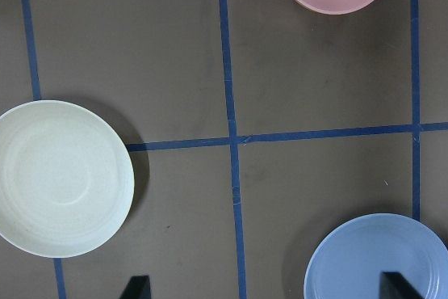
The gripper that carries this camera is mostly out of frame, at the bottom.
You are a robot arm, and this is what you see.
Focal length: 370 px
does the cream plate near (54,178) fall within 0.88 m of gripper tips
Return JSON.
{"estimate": true}
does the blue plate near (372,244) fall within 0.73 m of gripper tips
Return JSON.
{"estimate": true}
